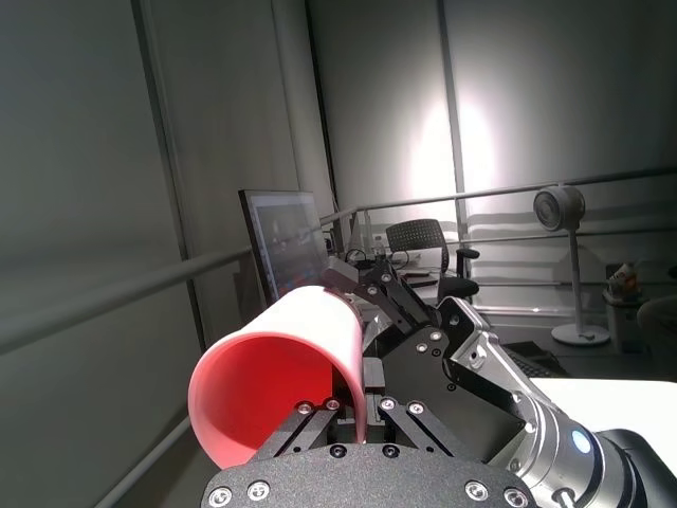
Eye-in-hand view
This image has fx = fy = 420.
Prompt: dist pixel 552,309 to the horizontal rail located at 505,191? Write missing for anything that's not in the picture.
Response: 0.96 metres

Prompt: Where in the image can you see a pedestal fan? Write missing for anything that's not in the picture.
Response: 559,209

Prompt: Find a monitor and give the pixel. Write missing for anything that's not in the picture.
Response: 284,240

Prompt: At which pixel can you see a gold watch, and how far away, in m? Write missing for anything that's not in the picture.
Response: missing

